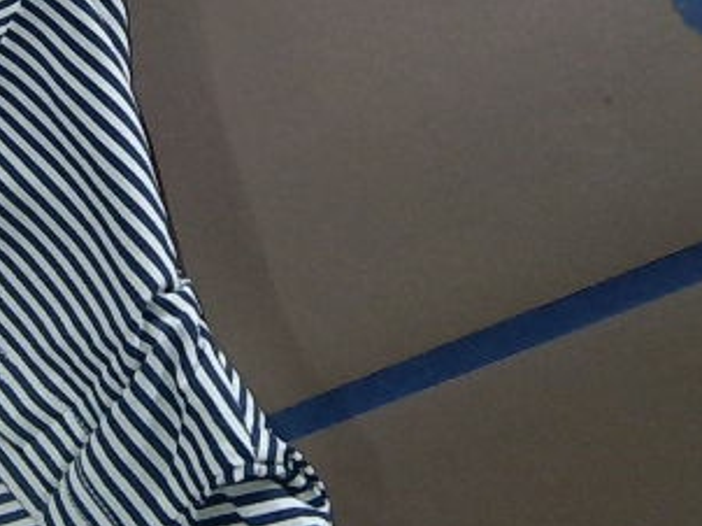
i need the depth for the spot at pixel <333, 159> Roughly 34.3 centimeters from the viewpoint.
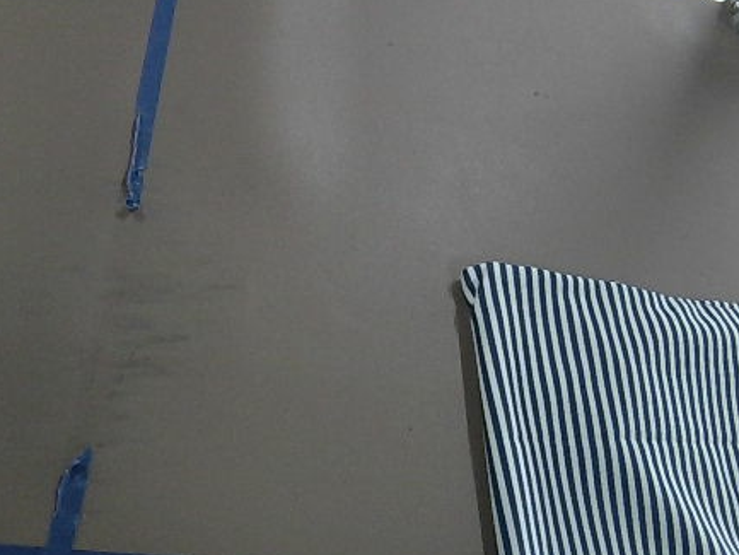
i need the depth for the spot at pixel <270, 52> Roughly 41.6 centimeters from the viewpoint.
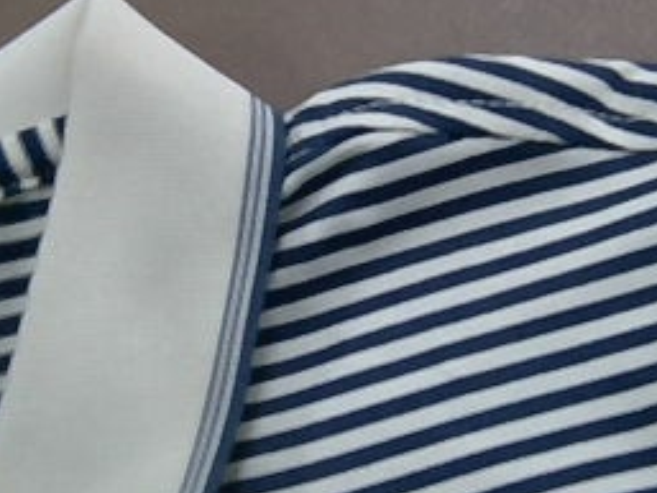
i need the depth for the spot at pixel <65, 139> Roughly 20.8 centimeters from the viewpoint.
